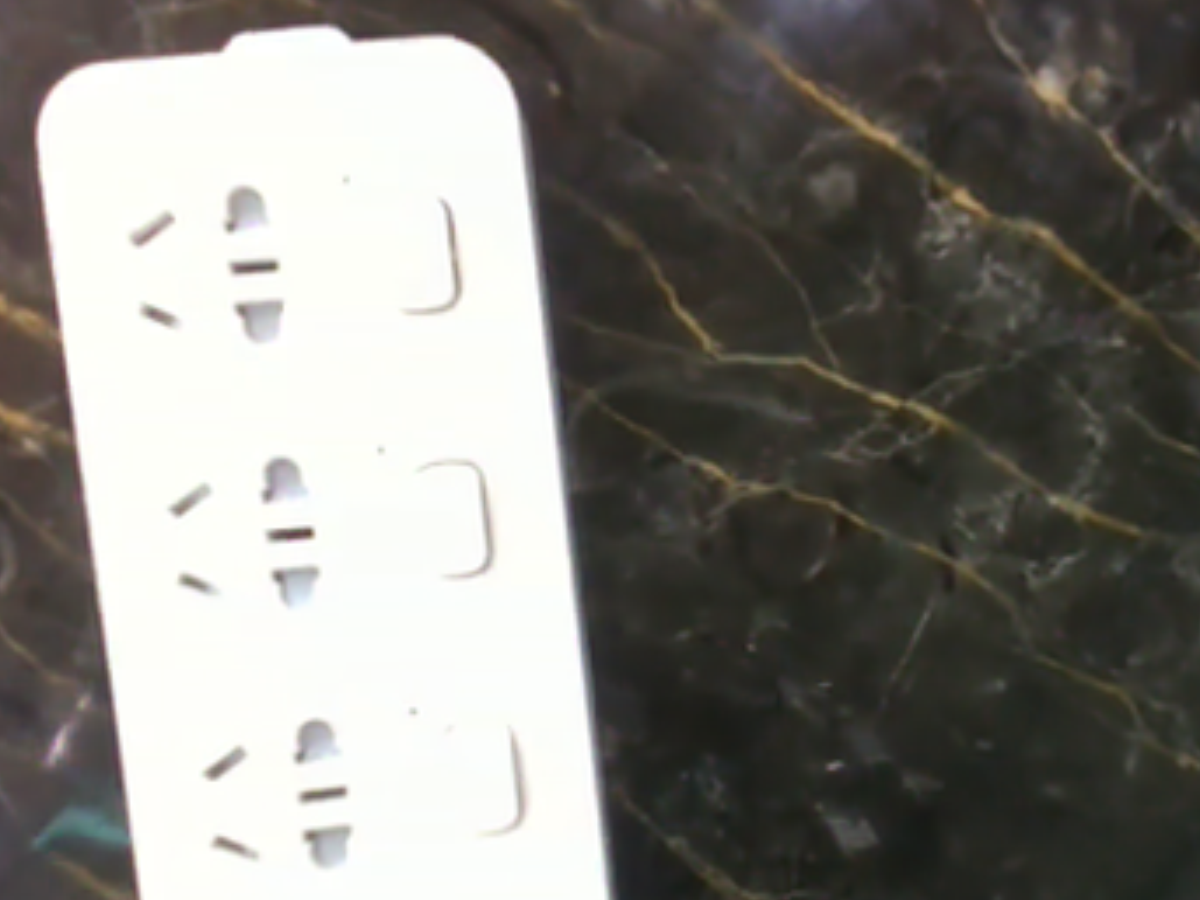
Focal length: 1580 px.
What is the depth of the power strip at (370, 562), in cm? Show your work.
Physical size ≈ 7.3 cm
Edges: (101, 598), (569, 536)
Apparent size = sqrt((569 - 101)^2 + (598 - 536)^2) = 472 px
Depth = focal length * physical size / apparent size = 1580 * 7.3 / 472 = 24.4 cm
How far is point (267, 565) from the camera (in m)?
0.249
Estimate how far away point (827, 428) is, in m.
0.285
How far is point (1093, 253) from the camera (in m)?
0.287
